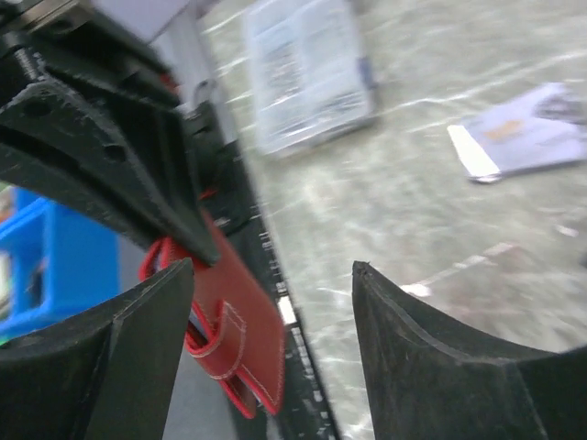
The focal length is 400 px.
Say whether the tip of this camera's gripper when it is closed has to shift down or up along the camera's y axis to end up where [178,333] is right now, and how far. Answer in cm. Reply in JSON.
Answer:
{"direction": "down", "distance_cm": 1.9}

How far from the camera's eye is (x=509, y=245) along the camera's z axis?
0.34 meters

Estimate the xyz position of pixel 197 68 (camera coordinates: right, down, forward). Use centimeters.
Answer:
(-14.4, -22.8, 59.3)

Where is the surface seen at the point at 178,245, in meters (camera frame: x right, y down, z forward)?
(-0.054, 0.012, 0.187)

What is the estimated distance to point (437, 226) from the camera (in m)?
0.37

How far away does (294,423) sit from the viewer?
0.41 meters

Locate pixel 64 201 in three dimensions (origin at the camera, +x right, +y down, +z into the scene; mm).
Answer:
(-93, -8, 158)

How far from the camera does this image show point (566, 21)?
345 mm

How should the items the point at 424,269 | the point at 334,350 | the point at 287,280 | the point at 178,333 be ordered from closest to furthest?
the point at 178,333 < the point at 424,269 < the point at 334,350 < the point at 287,280

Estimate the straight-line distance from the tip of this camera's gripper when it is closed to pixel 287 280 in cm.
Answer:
30.6

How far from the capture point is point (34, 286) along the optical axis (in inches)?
25.55

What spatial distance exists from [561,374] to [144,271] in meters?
0.16

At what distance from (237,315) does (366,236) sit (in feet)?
0.78

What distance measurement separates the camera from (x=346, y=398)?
1.286ft

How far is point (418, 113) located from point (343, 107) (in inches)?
3.01

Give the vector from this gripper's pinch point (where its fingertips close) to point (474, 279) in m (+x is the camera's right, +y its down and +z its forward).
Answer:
(0.167, 0.034, 0.200)

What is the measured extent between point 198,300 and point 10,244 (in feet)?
1.98

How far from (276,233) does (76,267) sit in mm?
298

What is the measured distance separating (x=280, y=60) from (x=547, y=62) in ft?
0.86

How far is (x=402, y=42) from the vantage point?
1.395 feet

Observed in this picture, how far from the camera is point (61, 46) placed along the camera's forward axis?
133mm

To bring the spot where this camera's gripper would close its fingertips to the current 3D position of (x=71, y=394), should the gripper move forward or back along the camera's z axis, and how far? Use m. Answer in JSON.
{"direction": "back", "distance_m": 0.083}

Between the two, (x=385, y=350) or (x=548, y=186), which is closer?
(x=385, y=350)

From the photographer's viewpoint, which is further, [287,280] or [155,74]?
[287,280]

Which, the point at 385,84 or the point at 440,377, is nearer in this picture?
the point at 440,377

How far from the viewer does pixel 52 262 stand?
51.5cm

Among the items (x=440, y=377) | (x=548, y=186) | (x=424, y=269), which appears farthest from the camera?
(x=424, y=269)
